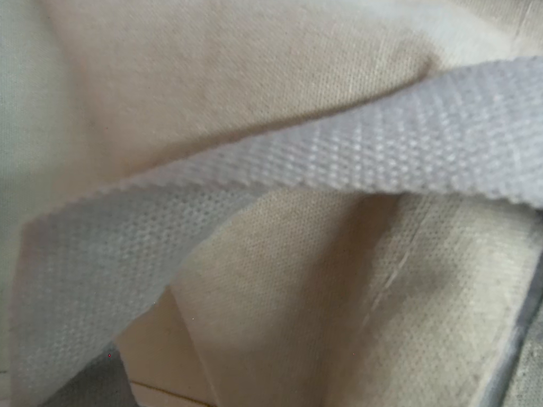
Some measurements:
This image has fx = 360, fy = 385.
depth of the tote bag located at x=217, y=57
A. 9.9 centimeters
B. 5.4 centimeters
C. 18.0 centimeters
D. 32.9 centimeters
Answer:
A
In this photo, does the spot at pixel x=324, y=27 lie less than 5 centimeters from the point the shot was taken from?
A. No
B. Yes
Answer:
A
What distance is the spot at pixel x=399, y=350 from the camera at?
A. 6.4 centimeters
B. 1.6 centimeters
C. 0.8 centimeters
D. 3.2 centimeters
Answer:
A
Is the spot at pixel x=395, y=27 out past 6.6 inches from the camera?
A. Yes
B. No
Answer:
B
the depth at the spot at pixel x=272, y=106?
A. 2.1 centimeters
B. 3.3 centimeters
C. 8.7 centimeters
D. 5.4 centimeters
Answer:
C
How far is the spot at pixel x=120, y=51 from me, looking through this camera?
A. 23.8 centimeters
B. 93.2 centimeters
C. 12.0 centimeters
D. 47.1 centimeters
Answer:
C
